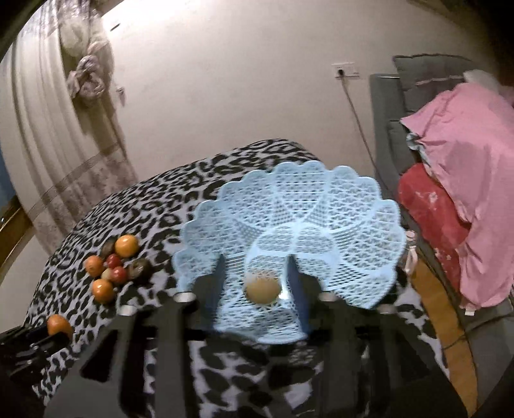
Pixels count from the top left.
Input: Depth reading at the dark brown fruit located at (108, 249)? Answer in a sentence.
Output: The camera is 11.3 in from the dark brown fruit located at (108, 249).
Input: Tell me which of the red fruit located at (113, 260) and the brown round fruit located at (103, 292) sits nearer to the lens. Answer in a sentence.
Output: It looks like the brown round fruit is nearer.
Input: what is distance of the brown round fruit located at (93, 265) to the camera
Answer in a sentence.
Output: It's 9.8 in away.
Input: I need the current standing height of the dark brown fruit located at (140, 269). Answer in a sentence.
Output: Its top is 0.8 in up.
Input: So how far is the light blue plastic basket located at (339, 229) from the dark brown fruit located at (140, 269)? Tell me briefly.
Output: ~10.2 in
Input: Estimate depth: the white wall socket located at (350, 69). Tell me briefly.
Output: Maybe 34.2 in.
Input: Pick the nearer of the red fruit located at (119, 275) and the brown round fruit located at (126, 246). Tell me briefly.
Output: Going with the red fruit.
